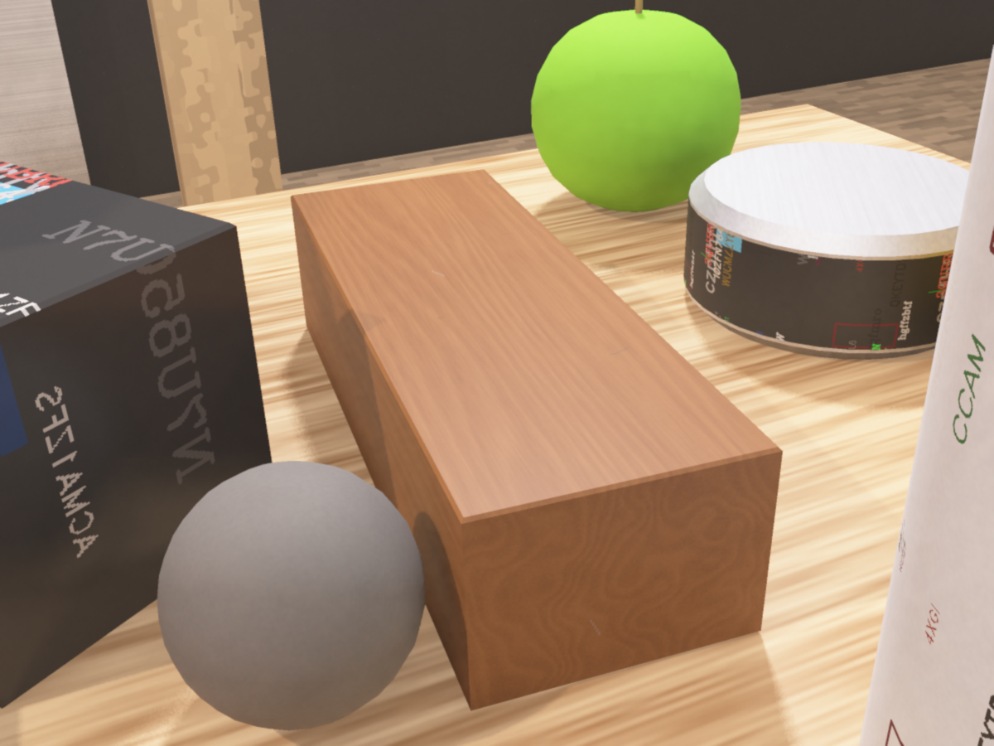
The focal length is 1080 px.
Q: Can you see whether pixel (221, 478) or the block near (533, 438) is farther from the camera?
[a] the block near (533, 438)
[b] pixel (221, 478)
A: b
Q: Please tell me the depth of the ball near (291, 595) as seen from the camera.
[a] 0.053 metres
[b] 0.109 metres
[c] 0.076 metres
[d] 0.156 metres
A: d
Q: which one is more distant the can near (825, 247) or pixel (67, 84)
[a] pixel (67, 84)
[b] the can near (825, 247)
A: a
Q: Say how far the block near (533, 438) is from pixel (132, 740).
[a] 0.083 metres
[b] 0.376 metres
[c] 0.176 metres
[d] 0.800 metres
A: a
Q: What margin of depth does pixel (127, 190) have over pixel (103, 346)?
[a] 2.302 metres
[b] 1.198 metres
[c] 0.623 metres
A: a
